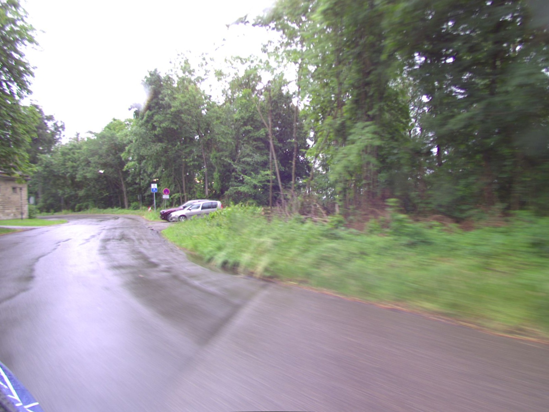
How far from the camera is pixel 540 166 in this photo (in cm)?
883

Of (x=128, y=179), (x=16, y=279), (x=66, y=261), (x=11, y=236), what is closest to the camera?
(x=16, y=279)

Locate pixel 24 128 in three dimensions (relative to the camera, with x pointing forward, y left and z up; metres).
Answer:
(21.81, 15.95, 4.78)

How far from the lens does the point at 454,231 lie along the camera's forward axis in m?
9.39

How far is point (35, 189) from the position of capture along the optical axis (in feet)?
255

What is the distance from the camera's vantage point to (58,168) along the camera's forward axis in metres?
67.3

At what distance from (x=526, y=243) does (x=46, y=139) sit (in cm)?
8302

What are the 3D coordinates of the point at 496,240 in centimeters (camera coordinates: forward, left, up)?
(623, -403, -61)

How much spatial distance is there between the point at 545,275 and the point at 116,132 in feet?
241

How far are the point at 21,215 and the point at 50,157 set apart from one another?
3698 centimetres

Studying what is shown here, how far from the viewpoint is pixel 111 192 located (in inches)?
2506

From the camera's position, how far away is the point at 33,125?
77.5 ft

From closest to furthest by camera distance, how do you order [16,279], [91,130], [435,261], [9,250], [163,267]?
1. [435,261]
2. [16,279]
3. [9,250]
4. [163,267]
5. [91,130]

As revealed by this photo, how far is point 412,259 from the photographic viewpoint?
6826 millimetres

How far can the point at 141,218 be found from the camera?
39.1m

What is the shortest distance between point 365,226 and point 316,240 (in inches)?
185

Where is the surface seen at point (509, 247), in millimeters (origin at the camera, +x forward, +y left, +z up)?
(5903, -4045, -697)

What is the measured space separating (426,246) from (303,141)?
3746 cm

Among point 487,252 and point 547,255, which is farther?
point 487,252

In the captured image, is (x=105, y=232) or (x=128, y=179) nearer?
(x=105, y=232)

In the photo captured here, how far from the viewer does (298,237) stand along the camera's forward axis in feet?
30.5

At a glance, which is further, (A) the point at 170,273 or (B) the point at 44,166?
(B) the point at 44,166

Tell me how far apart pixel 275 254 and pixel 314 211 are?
725cm
